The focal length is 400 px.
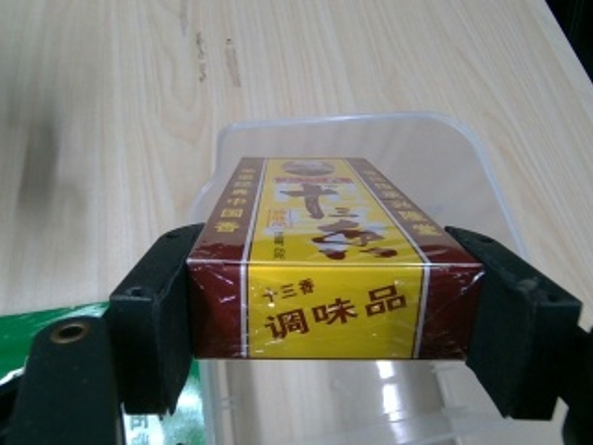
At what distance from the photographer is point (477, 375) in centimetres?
8.3

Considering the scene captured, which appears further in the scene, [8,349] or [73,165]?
[73,165]

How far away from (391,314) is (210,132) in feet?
0.779

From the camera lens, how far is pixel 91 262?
0.240 m

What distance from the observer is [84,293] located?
9.13 inches

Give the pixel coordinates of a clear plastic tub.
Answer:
[467,151]

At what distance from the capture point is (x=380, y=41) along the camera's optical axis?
349mm

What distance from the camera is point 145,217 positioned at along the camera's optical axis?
25.6 centimetres

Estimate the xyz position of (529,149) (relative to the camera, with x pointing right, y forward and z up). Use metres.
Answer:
(0.185, 0.325, 0.058)

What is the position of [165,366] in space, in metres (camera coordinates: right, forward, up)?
(-0.023, 0.069, -0.025)

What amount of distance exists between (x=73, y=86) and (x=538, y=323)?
32.0 cm

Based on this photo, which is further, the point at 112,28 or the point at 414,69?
the point at 414,69

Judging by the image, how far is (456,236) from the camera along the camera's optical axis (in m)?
0.094

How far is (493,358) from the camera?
0.255 feet

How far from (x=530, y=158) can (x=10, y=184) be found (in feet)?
1.231

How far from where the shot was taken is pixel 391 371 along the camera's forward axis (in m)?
0.240

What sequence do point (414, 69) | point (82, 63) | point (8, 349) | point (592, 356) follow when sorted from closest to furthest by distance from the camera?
point (592, 356), point (8, 349), point (82, 63), point (414, 69)

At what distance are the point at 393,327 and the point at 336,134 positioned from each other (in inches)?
5.33
